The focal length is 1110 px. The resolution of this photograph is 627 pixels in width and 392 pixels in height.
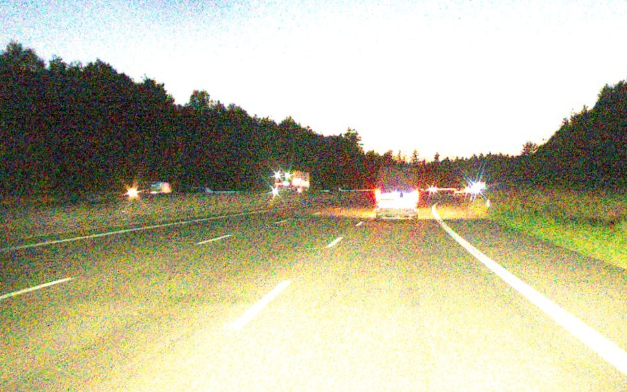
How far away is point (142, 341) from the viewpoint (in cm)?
1141

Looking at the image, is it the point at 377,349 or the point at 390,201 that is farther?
the point at 390,201

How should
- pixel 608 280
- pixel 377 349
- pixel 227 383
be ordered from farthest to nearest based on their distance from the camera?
pixel 608 280, pixel 377 349, pixel 227 383

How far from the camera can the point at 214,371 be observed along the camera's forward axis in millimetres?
9593

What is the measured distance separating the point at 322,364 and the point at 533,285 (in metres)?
9.01

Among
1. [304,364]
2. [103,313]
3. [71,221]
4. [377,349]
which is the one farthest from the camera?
[71,221]

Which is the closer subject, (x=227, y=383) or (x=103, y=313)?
(x=227, y=383)

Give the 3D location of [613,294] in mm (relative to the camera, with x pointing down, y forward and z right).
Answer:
(1444, 16755, 4606)

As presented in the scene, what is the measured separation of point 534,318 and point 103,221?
1100 inches

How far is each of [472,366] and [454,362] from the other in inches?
9.9

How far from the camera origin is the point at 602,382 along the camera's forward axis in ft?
29.5

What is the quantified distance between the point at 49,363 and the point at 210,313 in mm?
4015

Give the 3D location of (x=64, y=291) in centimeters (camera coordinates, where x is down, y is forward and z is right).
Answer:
(133, 1667, -363)

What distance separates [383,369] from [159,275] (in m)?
10.4

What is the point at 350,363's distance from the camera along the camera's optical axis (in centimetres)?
991

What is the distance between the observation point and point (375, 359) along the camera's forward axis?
33.2 feet

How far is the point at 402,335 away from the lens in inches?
469

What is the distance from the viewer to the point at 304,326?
12.6 metres

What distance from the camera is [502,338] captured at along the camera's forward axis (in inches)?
461

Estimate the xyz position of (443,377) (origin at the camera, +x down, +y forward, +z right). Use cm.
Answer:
(143, 913, 107)

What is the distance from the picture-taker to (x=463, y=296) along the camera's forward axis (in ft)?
53.6

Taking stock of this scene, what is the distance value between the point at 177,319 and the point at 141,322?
1.60 feet

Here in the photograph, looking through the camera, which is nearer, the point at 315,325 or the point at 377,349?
the point at 377,349
